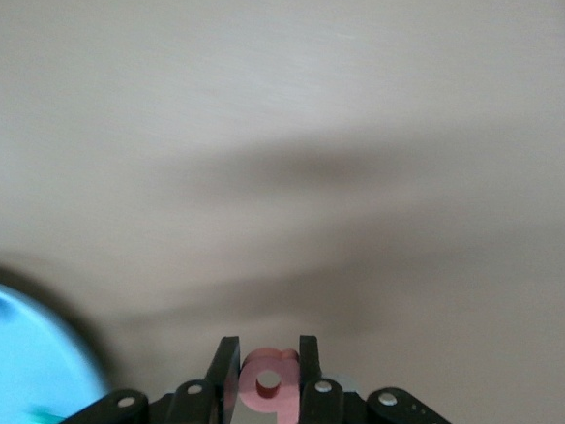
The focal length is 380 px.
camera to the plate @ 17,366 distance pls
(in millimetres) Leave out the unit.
250

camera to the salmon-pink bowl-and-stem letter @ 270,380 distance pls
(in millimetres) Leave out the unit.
162

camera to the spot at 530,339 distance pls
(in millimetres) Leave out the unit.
239

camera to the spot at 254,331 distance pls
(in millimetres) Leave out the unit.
245

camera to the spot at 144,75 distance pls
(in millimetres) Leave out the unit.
213

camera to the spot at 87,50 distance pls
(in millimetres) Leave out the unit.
212

